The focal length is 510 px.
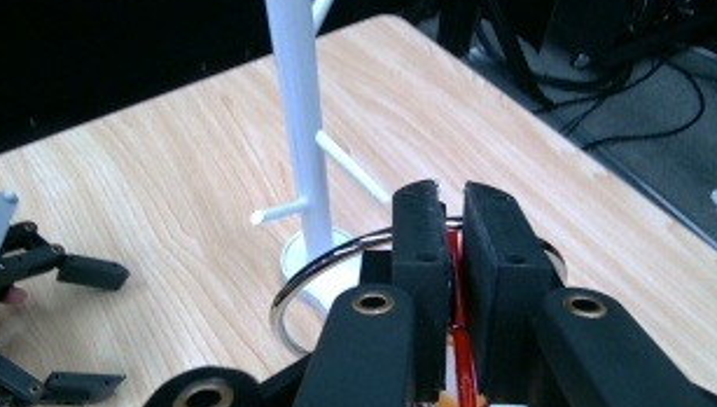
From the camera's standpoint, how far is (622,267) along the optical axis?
37.4cm

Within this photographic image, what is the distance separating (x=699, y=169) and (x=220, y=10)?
1267 mm

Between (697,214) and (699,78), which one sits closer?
(697,214)

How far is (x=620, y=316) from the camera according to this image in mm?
66

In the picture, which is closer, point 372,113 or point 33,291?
point 33,291

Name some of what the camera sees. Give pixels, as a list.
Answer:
- key ring [304,279]

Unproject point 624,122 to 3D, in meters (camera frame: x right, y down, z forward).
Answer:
(0.791, -0.240, 1.436)

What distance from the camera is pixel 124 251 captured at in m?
0.405

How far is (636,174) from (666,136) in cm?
20.0

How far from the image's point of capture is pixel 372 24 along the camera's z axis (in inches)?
23.65

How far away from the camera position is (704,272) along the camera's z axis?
0.367m

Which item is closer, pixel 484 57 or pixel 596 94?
pixel 596 94

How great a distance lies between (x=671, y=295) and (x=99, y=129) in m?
0.512

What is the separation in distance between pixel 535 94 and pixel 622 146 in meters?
0.286

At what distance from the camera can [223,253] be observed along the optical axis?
399mm

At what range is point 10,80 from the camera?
2.711ft

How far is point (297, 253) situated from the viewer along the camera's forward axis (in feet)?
1.244

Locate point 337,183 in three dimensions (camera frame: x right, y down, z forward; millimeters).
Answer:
(-17, -17, 441)
